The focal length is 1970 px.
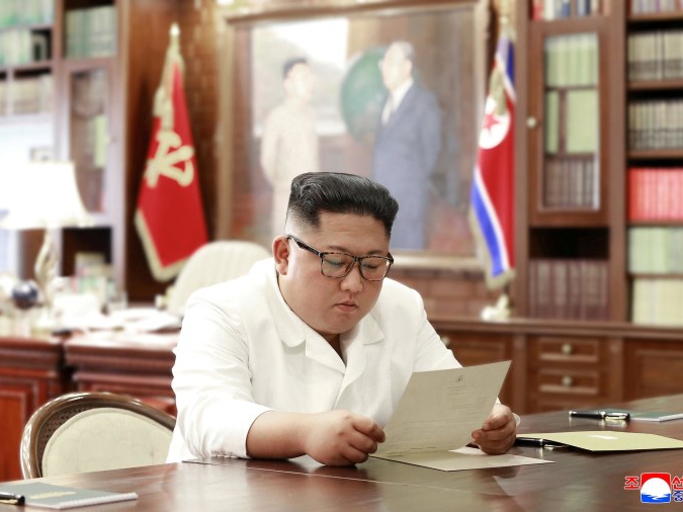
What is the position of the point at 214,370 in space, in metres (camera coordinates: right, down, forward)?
(-0.22, 0.20, 3.44)

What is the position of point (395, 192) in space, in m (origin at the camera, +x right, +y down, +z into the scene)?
(0.28, -0.33, 10.16)

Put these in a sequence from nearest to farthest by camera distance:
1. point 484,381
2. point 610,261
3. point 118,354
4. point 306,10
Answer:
point 484,381, point 118,354, point 610,261, point 306,10

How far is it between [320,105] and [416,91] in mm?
721

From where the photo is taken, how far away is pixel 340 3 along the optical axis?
412 inches

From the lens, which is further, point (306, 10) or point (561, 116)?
point (306, 10)

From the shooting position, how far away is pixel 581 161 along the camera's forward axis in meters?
8.74

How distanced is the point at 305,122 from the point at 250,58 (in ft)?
1.74

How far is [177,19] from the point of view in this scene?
11442mm

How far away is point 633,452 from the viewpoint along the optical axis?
337 cm

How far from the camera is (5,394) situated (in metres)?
7.52

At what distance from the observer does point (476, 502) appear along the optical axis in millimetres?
2589

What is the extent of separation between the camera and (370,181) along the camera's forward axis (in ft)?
12.0

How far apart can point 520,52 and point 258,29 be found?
7.90 ft

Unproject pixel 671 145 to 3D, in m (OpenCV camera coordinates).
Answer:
(1.42, -0.48, 8.49)

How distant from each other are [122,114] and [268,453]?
784 centimetres

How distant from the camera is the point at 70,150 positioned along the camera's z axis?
1118cm

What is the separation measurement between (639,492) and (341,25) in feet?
25.9

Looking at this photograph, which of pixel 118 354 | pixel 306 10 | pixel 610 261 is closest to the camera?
pixel 118 354

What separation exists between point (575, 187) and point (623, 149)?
348 millimetres

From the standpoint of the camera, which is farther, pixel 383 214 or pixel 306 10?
pixel 306 10

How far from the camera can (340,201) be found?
3538 millimetres

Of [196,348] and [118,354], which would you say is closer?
[196,348]
